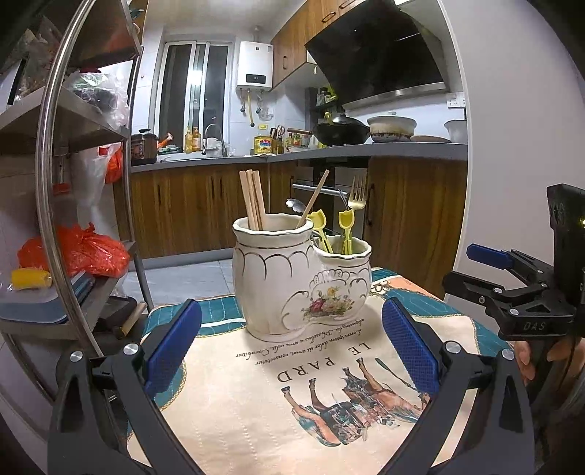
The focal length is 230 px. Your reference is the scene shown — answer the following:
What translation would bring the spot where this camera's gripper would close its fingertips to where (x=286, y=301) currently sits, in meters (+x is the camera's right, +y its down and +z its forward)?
(-0.003, 0.025, 0.083)

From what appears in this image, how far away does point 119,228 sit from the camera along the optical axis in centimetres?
131.1

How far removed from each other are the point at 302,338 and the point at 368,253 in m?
0.127

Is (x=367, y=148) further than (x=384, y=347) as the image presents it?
Yes

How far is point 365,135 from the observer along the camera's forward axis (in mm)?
1145

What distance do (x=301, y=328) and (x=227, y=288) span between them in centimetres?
117.2

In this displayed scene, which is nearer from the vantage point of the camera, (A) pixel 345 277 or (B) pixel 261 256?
(B) pixel 261 256

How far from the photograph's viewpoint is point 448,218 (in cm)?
48.0

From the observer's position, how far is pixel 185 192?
1.459m

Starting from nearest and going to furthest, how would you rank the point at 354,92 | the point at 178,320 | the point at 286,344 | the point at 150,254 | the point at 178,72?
the point at 178,320 < the point at 286,344 < the point at 354,92 < the point at 150,254 < the point at 178,72

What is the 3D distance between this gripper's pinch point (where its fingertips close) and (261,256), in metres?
0.083

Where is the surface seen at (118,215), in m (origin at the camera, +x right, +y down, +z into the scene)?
(-1.252, -0.179, 1.286)

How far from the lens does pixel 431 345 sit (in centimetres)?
6.6

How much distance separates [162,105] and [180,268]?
1.636 metres

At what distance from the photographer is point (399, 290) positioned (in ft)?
1.123

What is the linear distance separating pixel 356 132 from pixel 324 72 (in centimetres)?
66.0

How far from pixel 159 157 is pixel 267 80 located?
1.261 metres

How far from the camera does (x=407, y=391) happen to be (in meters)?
0.157

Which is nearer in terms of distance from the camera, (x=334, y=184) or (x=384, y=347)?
(x=384, y=347)

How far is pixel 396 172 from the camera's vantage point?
627 mm

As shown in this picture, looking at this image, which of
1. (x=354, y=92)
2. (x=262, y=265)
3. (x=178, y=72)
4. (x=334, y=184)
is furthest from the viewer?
(x=178, y=72)

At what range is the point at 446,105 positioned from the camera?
0.800 metres

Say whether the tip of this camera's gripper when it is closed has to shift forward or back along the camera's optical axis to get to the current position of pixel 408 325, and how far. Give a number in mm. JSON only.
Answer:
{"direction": "back", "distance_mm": 49}

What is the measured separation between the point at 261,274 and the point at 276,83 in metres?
2.138

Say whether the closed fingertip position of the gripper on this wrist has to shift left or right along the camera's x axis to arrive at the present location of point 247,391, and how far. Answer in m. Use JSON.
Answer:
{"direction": "left", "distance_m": 0.039}

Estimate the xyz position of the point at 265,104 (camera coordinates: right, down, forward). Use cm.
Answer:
(-24.3, -137.1, 196.9)

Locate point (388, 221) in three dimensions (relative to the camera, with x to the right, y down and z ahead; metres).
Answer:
(0.324, -0.062, 0.691)
